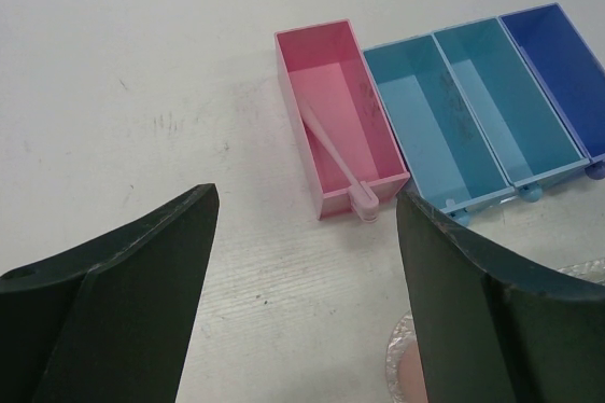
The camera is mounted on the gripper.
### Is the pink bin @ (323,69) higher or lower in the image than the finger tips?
In the image, the pink bin @ (323,69) appears higher than the finger tips.

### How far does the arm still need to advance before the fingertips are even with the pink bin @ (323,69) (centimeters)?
27.5 centimeters more.

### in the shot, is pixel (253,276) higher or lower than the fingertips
Pixel (253,276) is lower in the shot.

